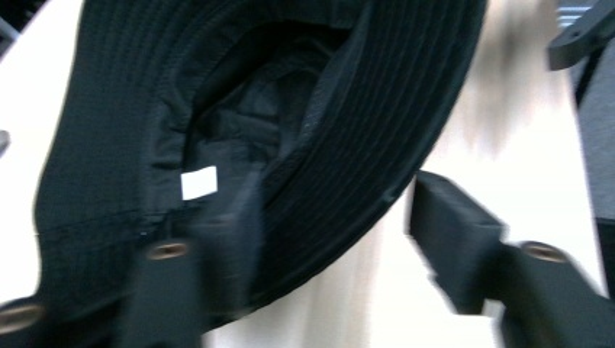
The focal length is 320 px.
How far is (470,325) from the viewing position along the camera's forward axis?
177 millimetres

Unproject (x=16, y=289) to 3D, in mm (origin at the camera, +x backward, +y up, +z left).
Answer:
(-246, -90, 228)

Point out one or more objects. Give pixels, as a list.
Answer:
- hat (109,145)

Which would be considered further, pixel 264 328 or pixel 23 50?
pixel 23 50

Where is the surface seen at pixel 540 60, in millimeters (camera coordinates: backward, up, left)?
(-243, 89, -181)

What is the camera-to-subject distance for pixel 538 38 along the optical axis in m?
0.251

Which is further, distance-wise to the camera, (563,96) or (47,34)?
(47,34)

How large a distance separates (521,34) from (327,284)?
0.254 m

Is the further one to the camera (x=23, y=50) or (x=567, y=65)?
(x=23, y=50)

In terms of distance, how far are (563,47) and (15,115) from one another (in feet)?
1.594

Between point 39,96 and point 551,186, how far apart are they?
488 millimetres

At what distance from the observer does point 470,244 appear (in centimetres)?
7.0

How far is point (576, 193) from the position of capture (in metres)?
0.196

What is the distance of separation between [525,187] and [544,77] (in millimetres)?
95

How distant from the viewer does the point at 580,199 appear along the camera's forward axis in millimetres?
194

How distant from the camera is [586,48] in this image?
0.158 m

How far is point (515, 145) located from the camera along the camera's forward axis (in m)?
0.217

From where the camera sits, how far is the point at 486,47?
258 millimetres
